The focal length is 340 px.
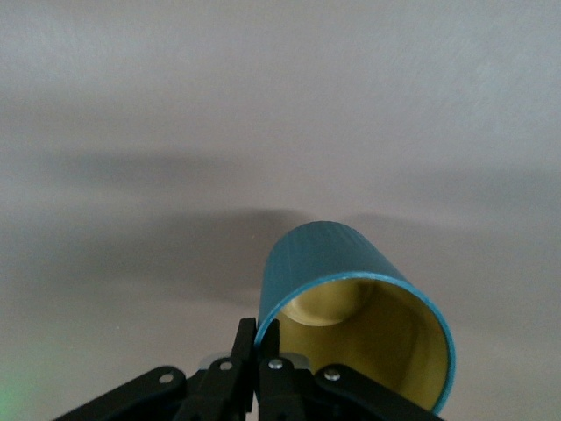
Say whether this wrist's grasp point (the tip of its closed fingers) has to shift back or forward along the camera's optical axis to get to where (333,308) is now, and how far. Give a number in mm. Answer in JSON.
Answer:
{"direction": "forward", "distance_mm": 66}

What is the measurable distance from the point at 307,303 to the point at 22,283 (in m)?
0.295

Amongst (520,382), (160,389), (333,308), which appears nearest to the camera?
(160,389)

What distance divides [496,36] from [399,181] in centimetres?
12.6

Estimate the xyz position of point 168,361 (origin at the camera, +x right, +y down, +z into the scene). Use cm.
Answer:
(-11.8, 15.5, 34.9)

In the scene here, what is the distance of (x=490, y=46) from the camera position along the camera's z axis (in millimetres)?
251

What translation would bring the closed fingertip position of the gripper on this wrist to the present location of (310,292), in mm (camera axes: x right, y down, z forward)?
(30, -6, 63)

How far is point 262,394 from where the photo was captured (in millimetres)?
95

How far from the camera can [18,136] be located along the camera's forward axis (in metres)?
0.289

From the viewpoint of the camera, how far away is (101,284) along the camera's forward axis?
32.8 cm

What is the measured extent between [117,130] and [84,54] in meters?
0.061

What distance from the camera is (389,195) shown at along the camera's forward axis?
0.290m

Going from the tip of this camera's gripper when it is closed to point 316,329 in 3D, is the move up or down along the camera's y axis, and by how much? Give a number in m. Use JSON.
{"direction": "down", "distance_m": 0.020}

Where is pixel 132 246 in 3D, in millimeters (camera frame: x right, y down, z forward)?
(-139, 32, 313)

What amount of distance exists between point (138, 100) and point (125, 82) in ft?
0.054

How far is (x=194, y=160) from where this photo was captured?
28.6 centimetres

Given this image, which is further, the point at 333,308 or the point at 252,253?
the point at 252,253

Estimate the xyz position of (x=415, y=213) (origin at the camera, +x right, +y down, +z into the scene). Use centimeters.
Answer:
(11.5, 0.1, 29.3)

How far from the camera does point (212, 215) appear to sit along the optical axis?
0.300 meters

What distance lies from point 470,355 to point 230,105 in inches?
12.79

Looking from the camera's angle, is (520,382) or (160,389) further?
(520,382)

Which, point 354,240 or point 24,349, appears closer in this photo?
point 354,240

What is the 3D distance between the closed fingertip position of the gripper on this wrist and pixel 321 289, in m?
0.073

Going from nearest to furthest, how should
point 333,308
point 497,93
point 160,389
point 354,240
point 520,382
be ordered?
point 160,389
point 354,240
point 333,308
point 497,93
point 520,382

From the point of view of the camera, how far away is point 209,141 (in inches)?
11.07

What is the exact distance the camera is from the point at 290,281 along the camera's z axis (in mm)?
141

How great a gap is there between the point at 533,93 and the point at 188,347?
0.377 meters
